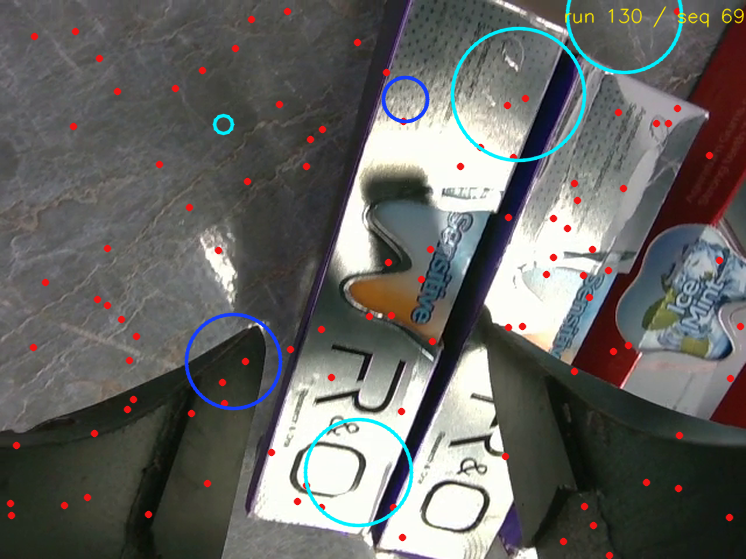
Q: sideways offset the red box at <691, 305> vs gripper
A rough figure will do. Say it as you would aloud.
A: Eleven centimetres right
